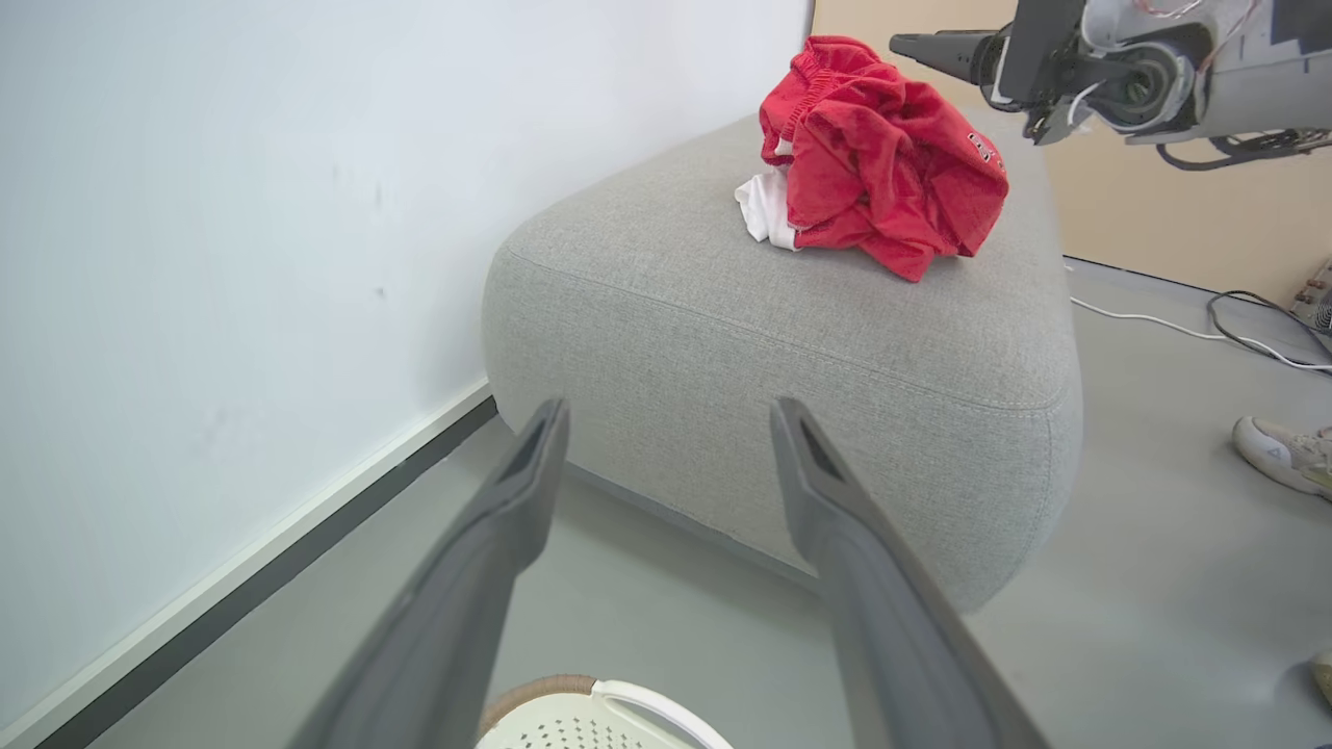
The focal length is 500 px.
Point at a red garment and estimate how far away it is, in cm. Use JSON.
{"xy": [895, 178], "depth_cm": 37.7}
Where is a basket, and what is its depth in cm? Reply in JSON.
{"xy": [566, 711], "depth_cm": 35.9}
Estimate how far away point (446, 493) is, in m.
0.628
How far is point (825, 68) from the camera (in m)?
0.403
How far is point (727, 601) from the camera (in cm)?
55.0
